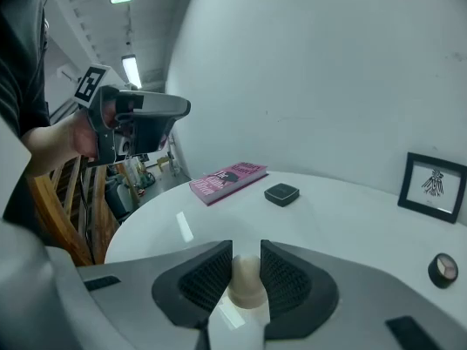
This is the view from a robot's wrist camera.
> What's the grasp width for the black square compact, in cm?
It measures about 7.0 cm.
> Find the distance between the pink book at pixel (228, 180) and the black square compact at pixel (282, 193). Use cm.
Approximately 17.5 cm.
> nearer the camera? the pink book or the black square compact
It's the black square compact.
